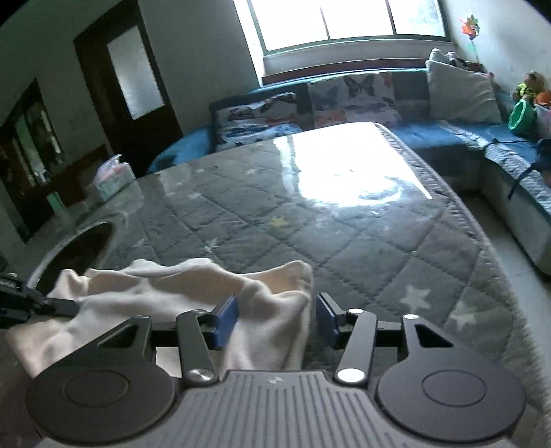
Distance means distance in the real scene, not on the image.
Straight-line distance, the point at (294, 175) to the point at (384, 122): 1.46 m.
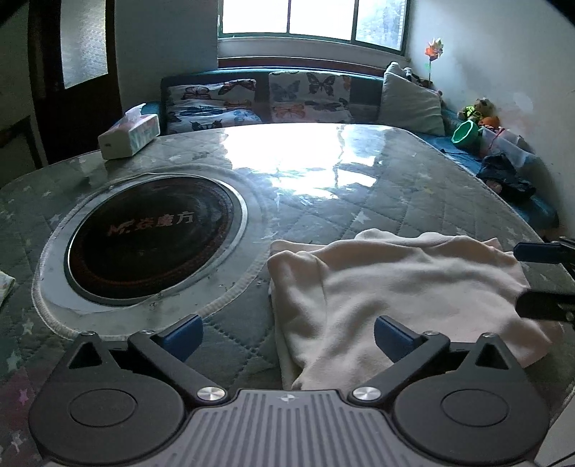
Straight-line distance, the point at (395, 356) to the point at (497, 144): 2.02 m.
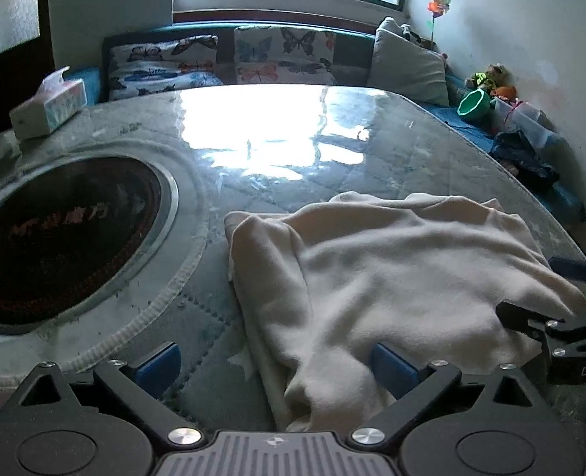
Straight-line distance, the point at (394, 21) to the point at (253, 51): 1.12 m.
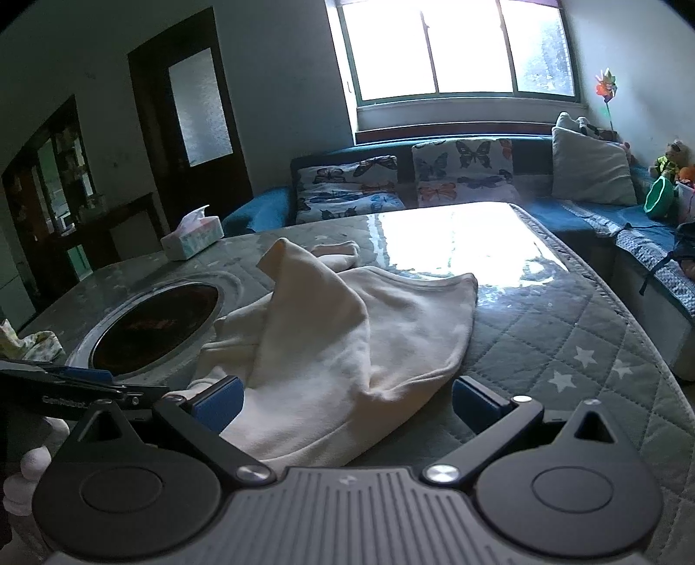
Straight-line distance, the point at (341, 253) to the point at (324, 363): 0.24 m.
